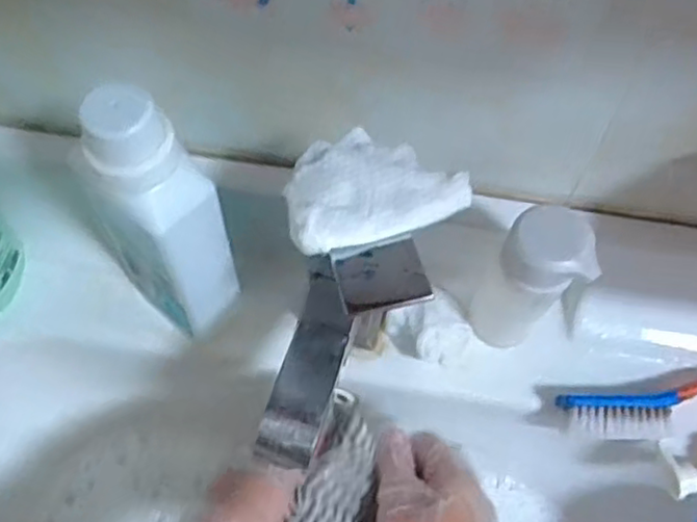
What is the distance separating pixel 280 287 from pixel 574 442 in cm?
24.5

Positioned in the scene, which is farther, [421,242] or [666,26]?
[421,242]

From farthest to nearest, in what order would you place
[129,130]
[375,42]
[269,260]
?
[269,260], [375,42], [129,130]

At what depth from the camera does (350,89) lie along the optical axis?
1.364ft

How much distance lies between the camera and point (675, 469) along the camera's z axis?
442 millimetres

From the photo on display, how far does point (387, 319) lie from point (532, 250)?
13.8 centimetres

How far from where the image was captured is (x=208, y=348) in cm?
49.7

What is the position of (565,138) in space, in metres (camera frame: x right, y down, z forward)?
(0.128, -0.072, 0.424)

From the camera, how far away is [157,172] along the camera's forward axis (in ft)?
1.124

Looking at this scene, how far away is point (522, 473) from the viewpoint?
54.4cm

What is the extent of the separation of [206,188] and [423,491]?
7.78 inches

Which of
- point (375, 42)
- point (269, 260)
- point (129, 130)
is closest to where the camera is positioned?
point (129, 130)

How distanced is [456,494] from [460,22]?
24.5cm

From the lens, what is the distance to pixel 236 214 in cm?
47.4

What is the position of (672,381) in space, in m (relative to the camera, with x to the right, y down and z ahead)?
(0.224, 0.083, 0.496)

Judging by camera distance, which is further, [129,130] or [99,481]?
[99,481]

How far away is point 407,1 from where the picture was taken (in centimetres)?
34.9

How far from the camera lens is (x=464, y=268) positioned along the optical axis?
50.1 cm

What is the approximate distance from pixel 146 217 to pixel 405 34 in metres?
0.160

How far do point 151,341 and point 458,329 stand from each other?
0.211 m

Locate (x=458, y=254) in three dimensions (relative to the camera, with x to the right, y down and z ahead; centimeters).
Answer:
(7.7, -0.5, 50.2)

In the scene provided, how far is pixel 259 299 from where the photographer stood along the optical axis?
495 millimetres

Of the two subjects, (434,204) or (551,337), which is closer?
(434,204)
